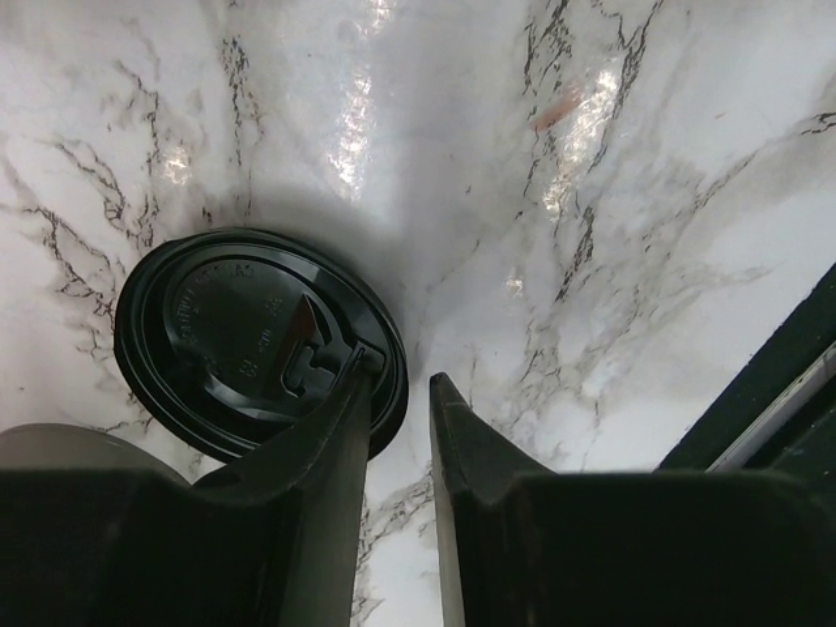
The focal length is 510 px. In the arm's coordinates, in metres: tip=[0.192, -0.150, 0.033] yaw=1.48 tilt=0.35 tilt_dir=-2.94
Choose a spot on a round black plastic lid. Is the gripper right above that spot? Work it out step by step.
Round black plastic lid: pixel (242, 327)
Where the gripper would land: (407, 351)
Gap right in the picture: about -0.053 m
Gap up in the picture: about 0.006 m
Picture right, in the arm's axes = (cos(yaw), sin(yaw)) = (cos(1.48), sin(1.48)) = (0.091, 0.996)
Picture up, in the arm's axes = (-sin(yaw), cos(yaw)) = (-0.996, 0.091)
Move = gap right * picture right + gap up * picture up = -0.053 * (0.091, 0.996) + 0.006 * (-0.996, 0.091) = (-0.011, -0.052) m
Goal = tip + move = (0.192, -0.150) + (-0.011, -0.052) = (0.181, -0.202) m
Length of the move = sqrt((-0.011)^2 + (-0.052)^2) = 0.053 m
Lined up (within 0.02 m)? 0.053 >= 0.02, so no
